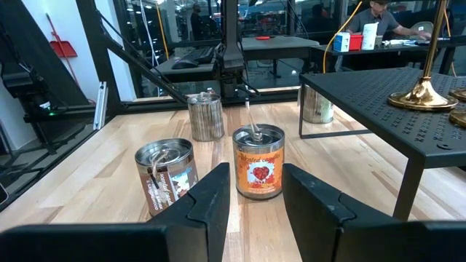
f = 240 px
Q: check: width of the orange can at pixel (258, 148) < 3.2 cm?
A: No.
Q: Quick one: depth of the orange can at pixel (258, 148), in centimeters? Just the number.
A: 31.3
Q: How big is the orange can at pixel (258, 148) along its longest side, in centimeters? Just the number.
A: 11.2
